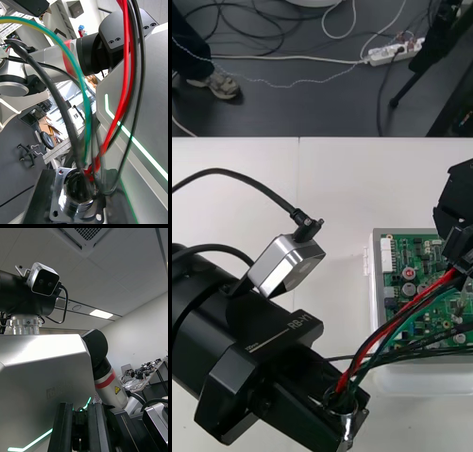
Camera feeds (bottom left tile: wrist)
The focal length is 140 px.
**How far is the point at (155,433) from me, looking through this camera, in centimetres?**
14.7 centimetres

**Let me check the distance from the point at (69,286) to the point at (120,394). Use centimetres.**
237.3 centimetres

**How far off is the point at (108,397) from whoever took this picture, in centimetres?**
43.5 centimetres

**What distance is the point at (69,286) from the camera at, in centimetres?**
248.7 centimetres

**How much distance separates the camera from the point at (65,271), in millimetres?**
2094 millimetres

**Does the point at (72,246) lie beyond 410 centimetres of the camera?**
nope

